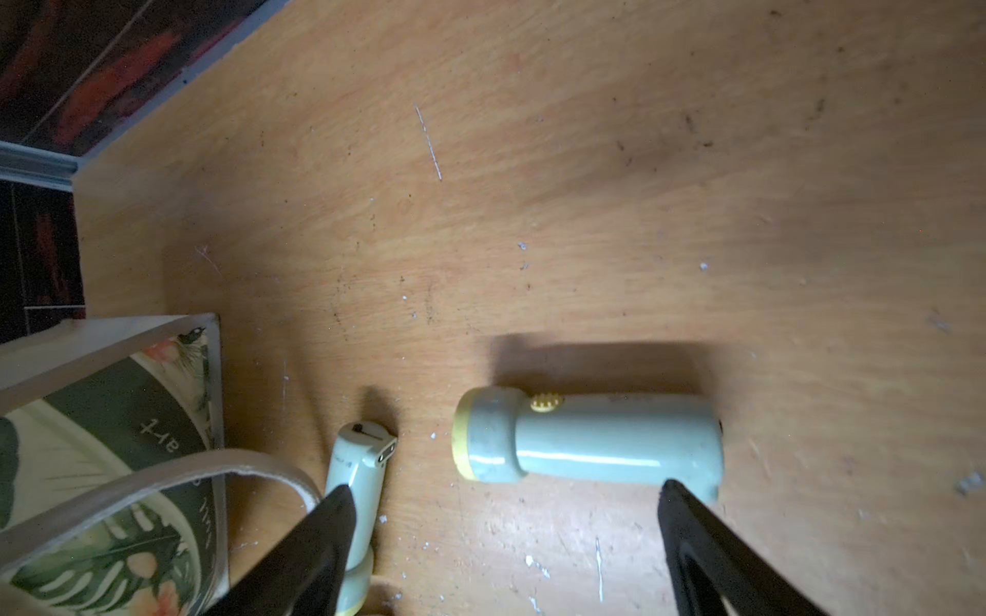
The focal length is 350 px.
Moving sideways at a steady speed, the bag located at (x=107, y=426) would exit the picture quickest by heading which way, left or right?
Left.
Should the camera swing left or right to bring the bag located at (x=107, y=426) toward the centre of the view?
Left.
